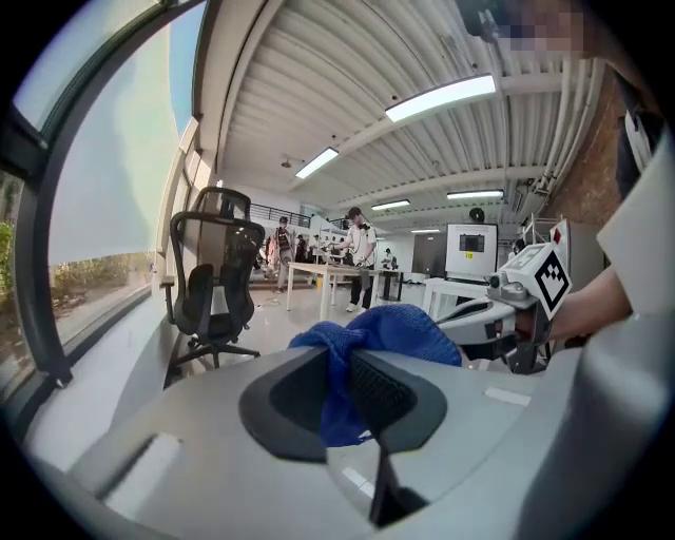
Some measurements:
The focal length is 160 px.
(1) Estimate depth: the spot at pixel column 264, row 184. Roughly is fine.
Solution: 372 centimeters.
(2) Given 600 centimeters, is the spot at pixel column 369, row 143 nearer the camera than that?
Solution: Yep.
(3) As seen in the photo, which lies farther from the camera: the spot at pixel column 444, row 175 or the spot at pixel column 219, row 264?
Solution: The spot at pixel column 444, row 175.
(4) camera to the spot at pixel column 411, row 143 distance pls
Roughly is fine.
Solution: 208 centimeters.
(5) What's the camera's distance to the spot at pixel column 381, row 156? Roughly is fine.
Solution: 258 centimeters.
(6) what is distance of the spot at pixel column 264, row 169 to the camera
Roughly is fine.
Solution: 323 centimeters.
